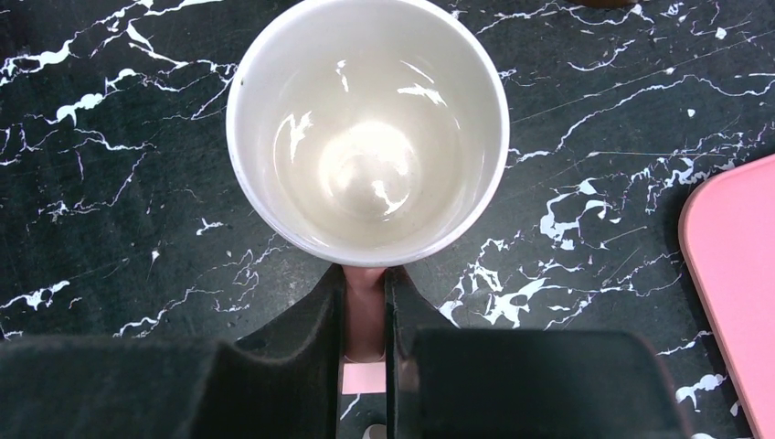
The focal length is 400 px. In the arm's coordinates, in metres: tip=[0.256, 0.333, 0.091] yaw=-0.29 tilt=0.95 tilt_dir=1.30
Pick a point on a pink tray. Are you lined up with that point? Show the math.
Pink tray: pixel (727, 217)
Spot straight below the gripper: (367, 270)
Gap right in the image ≈ 0.194 m
Gap up in the image ≈ 0.024 m
Image right, in the arm's axes = (cos(yaw), sin(yaw)) = (cos(-0.29), sin(-0.29)) = (0.958, -0.286)
Image up, in the arm's axes = (-sin(yaw), cos(yaw)) = (0.286, 0.958)
Move = gap right * image right + gap up * image up = 0.194 * (0.958, -0.286) + 0.024 * (0.286, 0.958) = (0.193, -0.032) m
Target = tip + move = (0.256, 0.333) + (0.193, -0.032) = (0.449, 0.301) m
Distance to move = sqrt(0.193^2 + (-0.032)^2) = 0.196 m
Lined up (within 0.02 m)? 0.196 >= 0.02, so no
